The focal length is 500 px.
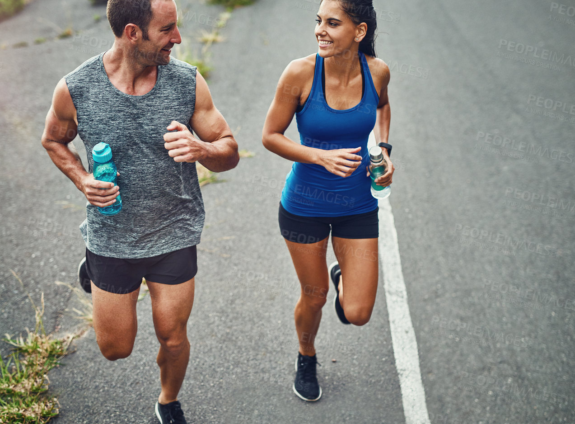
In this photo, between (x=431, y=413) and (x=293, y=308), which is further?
(x=293, y=308)

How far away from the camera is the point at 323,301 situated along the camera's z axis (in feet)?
11.0

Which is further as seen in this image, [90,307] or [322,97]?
[90,307]

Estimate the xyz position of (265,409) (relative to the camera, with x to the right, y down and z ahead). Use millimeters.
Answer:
(-153, 1365, 3436)

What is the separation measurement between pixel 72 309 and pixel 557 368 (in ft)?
12.8

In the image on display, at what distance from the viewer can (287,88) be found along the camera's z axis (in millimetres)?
2970

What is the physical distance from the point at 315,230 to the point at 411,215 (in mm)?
2463

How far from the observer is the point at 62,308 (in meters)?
4.19

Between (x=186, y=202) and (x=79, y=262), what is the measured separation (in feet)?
7.73

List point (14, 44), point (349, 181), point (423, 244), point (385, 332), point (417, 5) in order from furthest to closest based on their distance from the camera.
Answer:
point (417, 5) > point (14, 44) > point (423, 244) > point (385, 332) > point (349, 181)

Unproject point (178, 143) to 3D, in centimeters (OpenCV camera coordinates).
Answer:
(-54, -34, 245)

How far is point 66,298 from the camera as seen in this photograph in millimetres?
4293

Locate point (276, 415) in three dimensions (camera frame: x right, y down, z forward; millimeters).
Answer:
(-74, 1392, 3395)

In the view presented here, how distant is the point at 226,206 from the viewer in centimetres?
550

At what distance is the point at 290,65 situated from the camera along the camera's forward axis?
2.99 meters

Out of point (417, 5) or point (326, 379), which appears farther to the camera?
point (417, 5)

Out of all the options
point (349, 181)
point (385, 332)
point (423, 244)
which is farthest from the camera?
point (423, 244)

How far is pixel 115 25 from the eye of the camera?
2531mm

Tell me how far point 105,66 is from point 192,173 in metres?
0.76

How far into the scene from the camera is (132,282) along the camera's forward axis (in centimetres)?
286

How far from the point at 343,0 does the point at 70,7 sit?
410 inches

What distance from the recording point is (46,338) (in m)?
3.81

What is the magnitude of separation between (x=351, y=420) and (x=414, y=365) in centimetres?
70
